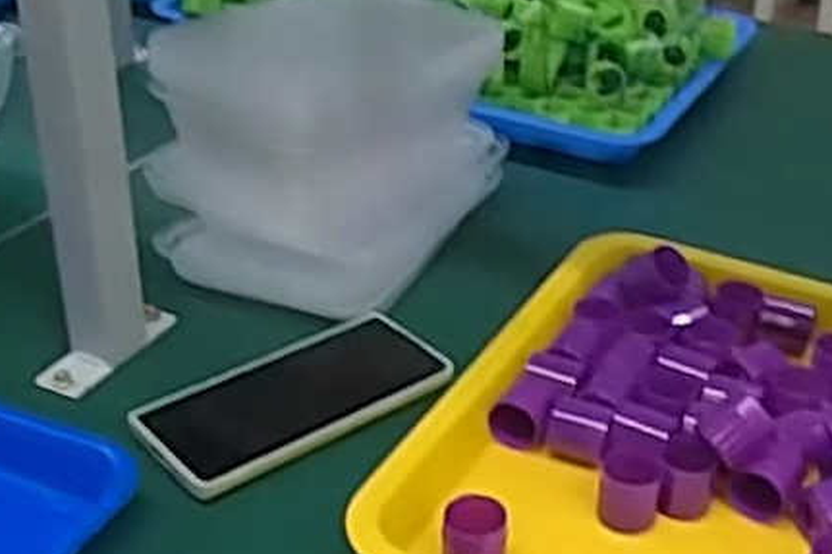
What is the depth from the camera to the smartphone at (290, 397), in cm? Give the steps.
Edges: (158, 461), (427, 343)
Physical size across the line of sight ≈ 15.5 cm
Size in pixels = √((427 - 158)² + (461 - 343)²) = 294 px
Focal length ≈ 1220 px
Distance from the camera = focal length × physical size / size in pixels = 1220 × 15.5 / 294 = 64.3 cm
